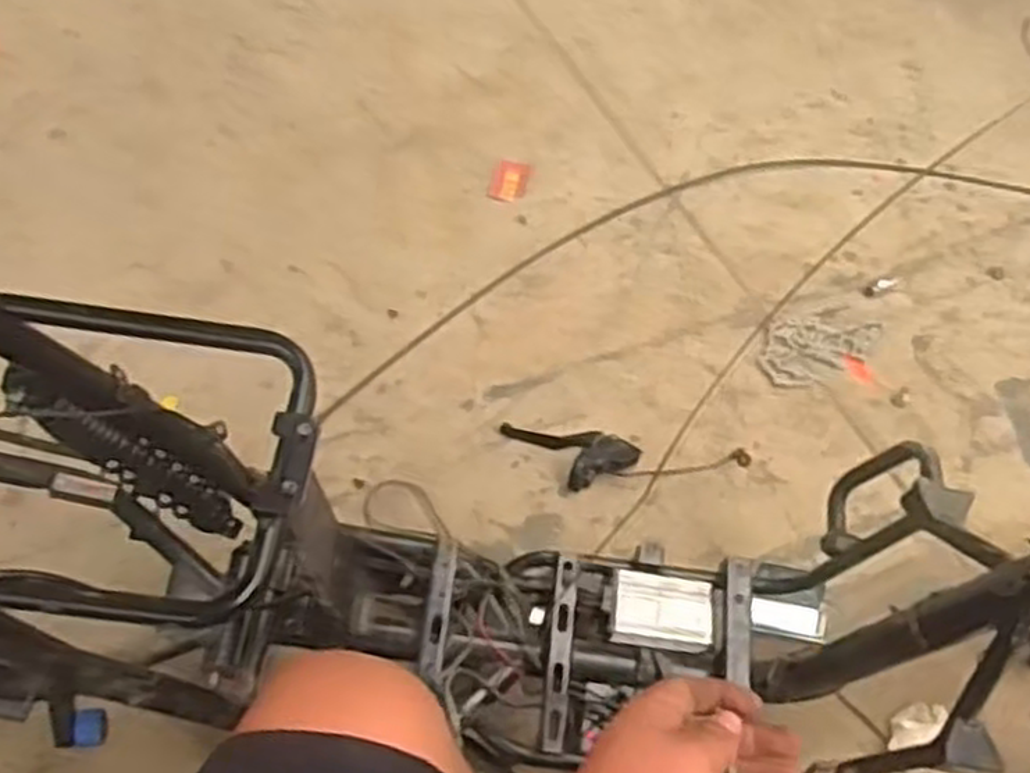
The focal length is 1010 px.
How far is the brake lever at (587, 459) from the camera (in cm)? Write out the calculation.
Edge pixels: (504, 438), (639, 448)
True size: about 16.2 cm
Size in pixels = sqrt((639 - 504)^2 + (448 - 438)^2) = 135 px
Depth = focal length * true size / size in pixels = 1010 * 16.2 / 135 = 121.2 cm
